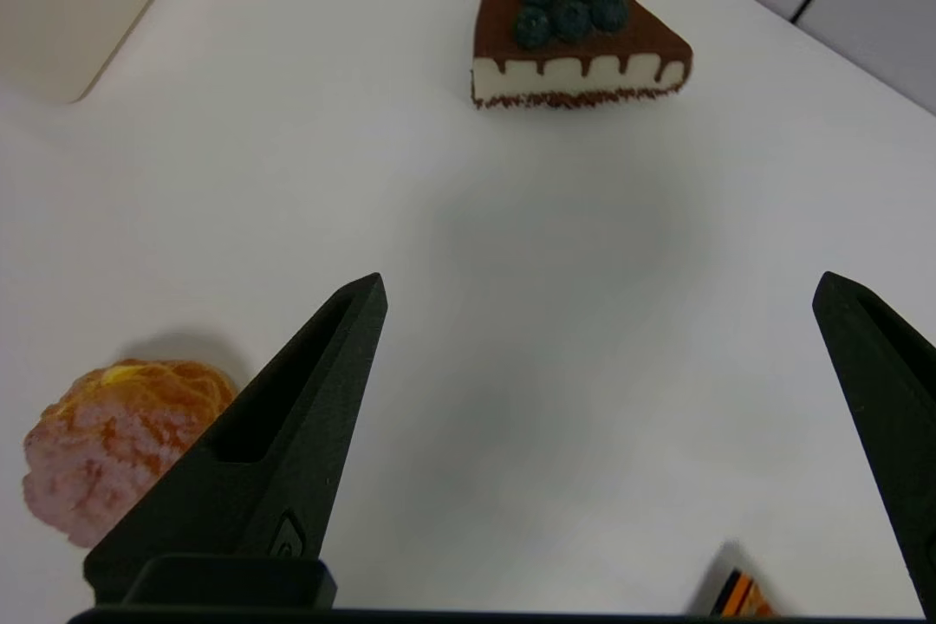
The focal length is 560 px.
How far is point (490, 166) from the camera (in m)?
0.272
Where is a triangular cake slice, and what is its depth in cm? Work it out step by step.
Location: (627, 63)
Edge pixels: (474, 54), (692, 54)
Apparent size = 692 - 474 = 218 px
Real size ~ 8.8 cm
Distance = focal length * real size / apparent size = 560 * 8.8 / 218 = 22.6 cm
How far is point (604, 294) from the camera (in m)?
0.268
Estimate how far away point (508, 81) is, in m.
0.236
